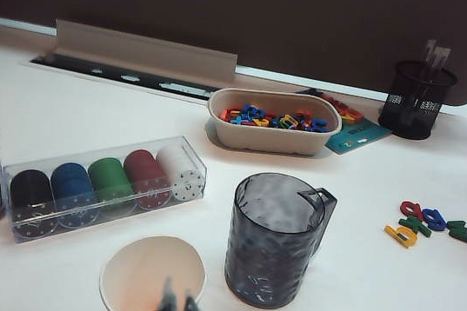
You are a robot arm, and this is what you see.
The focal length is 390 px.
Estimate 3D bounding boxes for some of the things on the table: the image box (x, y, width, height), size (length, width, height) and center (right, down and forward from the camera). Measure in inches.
gray plastic mug: [225, 173, 112, 135]; [3.6, 3.0, 3.8]; [1.6, 3.1, 14.2] in

